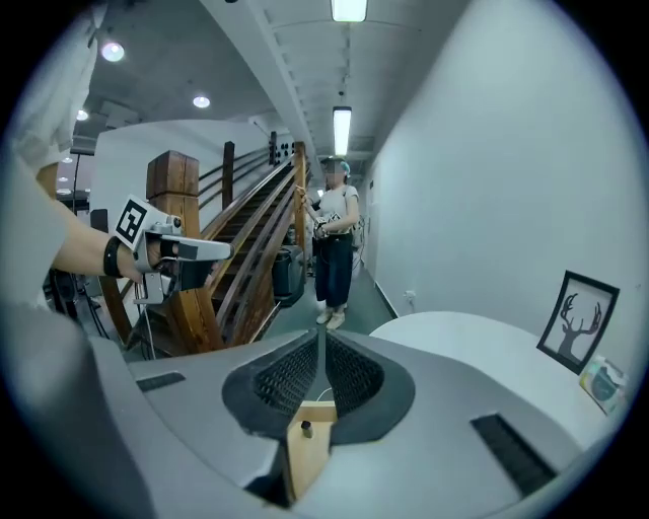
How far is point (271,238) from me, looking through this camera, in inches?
Approx. 62.6 inches
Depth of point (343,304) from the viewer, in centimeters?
Approx. 147.5 centimeters
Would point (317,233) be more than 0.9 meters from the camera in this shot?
Yes
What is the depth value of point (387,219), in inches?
Approx. 73.8 inches
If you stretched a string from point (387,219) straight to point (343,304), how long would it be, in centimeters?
Approx. 121.8 centimeters
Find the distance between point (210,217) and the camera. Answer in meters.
Approx. 2.108 meters
